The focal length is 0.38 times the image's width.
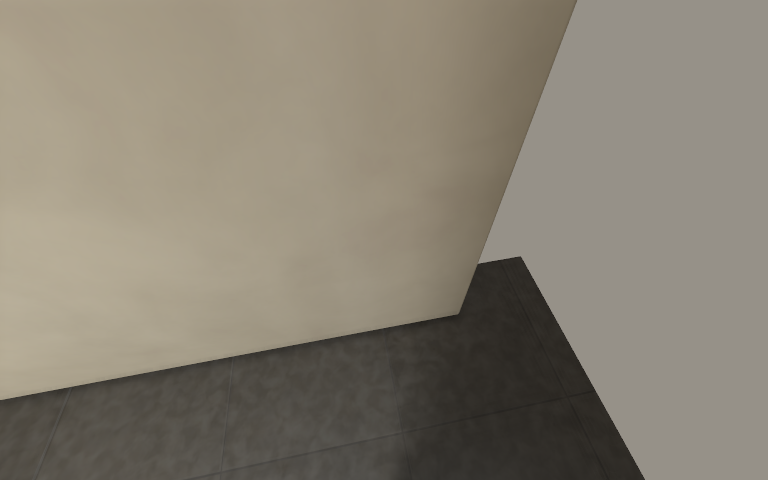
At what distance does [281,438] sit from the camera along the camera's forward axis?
0.97 meters

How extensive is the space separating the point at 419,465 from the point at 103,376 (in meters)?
1.08

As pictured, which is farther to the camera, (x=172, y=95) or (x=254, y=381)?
(x=254, y=381)

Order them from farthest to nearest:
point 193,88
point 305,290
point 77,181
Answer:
1. point 305,290
2. point 77,181
3. point 193,88

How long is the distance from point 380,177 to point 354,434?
821mm

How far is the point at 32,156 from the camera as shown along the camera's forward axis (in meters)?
0.45

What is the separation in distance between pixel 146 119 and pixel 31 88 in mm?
115

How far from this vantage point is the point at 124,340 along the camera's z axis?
2.929 ft

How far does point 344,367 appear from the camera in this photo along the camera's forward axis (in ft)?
3.58

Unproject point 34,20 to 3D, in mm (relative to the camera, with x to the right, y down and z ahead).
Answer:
(-376, -236, 334)

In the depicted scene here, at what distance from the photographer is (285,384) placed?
106.3 centimetres

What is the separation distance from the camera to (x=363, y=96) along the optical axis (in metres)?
0.46

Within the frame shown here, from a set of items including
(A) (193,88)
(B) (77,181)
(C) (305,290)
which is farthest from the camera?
(C) (305,290)

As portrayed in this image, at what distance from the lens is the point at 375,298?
3.184ft

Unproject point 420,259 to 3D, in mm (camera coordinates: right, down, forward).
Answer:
(99, 53, 842)

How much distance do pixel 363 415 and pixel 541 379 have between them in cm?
60.8

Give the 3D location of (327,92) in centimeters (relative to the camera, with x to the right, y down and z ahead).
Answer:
(-8.2, -21.4, 45.0)

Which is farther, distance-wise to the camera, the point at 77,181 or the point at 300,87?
the point at 77,181

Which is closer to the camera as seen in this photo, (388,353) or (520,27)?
(520,27)

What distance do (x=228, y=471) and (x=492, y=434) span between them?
2.627ft

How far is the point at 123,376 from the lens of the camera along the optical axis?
3.552 feet

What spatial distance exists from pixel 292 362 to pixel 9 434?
0.90 metres

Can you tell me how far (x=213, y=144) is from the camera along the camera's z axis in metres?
0.48
